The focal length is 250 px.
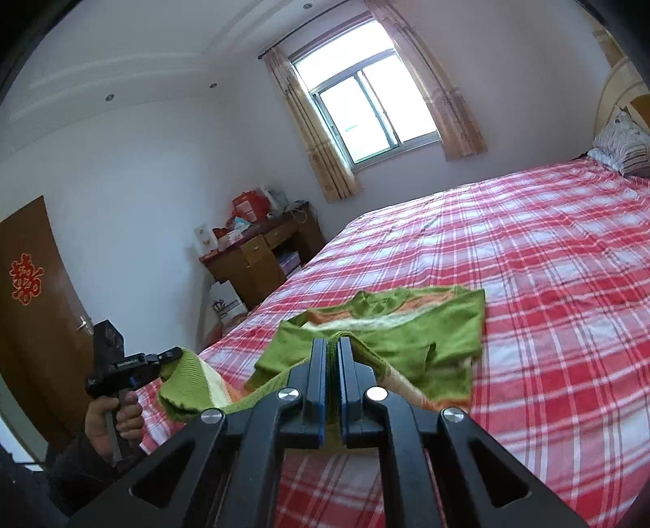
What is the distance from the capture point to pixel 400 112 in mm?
1803

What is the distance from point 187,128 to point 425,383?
9.555 ft

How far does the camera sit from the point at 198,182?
82.58 inches

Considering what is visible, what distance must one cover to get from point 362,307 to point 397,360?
0.214m

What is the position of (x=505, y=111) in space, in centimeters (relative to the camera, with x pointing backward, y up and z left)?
(-124.7, 134.6, -143.2)

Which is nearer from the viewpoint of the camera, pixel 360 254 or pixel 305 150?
pixel 360 254

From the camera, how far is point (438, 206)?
0.994 m

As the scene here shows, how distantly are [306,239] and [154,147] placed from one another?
1845mm

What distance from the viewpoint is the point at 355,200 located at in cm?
236.1

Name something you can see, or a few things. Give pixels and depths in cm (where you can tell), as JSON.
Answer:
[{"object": "sweater", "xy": [406, 320], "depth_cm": 42.0}, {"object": "brown door", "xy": [36, 305]}]

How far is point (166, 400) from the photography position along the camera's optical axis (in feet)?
0.865

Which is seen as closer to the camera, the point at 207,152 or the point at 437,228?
the point at 437,228

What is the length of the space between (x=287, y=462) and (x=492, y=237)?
2.128 feet

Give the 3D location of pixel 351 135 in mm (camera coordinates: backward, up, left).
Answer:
(-2110, 1392, -244)

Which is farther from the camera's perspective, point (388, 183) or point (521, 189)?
point (388, 183)

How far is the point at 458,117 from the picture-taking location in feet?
4.691

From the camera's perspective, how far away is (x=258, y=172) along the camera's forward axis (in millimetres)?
2672

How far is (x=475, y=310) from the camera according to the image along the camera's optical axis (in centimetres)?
34.6
